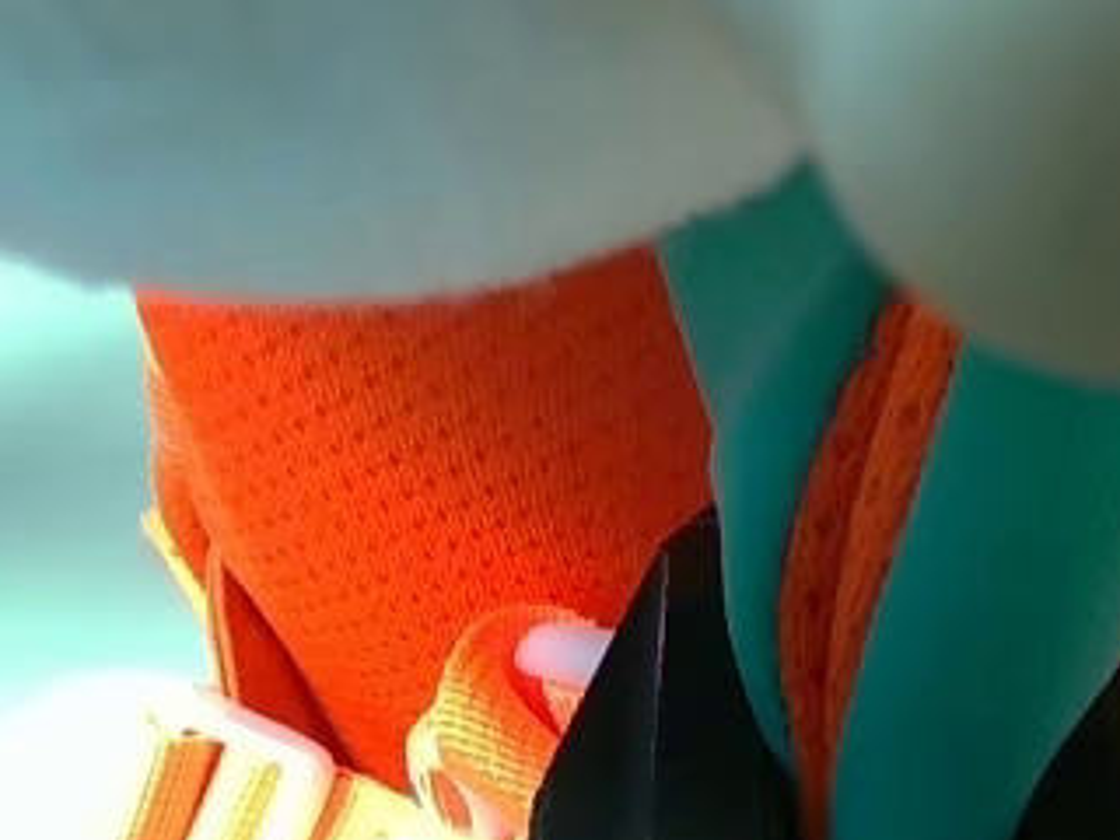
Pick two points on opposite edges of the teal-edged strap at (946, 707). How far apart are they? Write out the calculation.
Physical span ≈ 1.2 cm
Edges: (859, 676), (1054, 745)
Span in the image = √((1054 − 859)² + (745 − 676)²) = 207 px
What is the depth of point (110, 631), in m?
0.26
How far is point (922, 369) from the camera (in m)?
0.07
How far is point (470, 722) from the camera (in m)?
0.13
